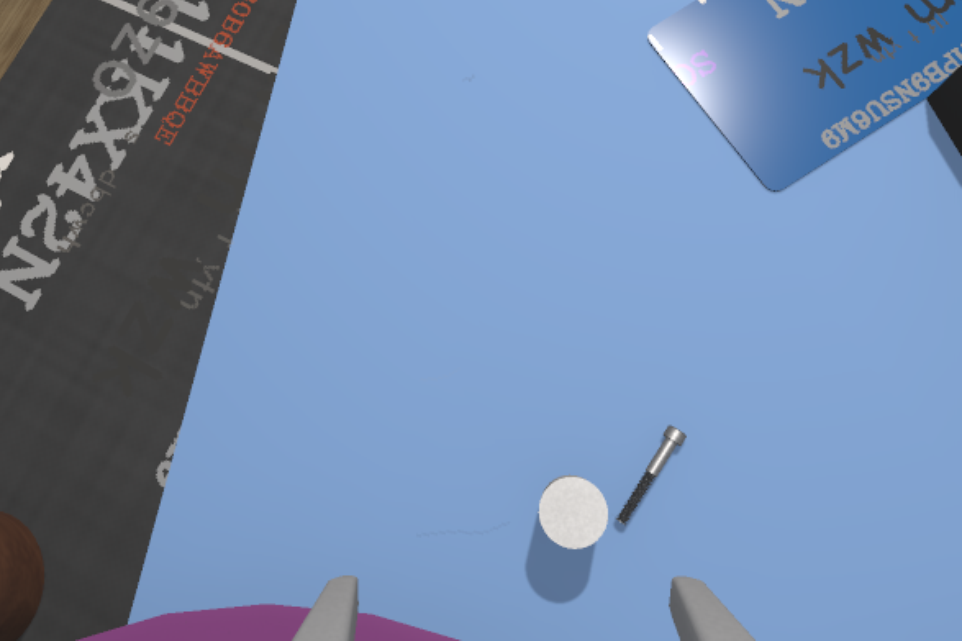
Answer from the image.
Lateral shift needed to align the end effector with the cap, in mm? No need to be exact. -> 18 right
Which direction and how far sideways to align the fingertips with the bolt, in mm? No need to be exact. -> 39 right
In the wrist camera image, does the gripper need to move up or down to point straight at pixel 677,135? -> up
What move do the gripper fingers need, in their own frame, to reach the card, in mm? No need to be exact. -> 90 right, 64 up, 128 forward
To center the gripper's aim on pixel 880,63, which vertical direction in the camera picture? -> up
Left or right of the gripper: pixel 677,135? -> right
